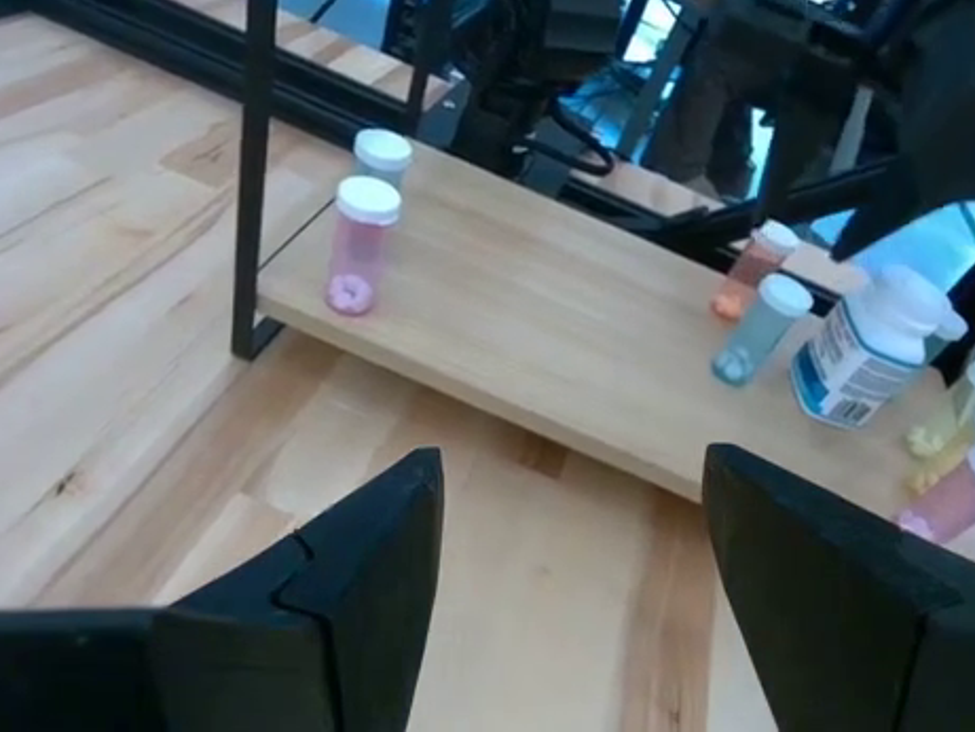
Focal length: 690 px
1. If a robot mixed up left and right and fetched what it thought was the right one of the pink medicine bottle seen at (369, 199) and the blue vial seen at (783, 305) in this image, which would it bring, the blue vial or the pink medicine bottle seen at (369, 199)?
The pink medicine bottle
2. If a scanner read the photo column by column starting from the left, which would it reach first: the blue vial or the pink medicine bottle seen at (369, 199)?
The pink medicine bottle
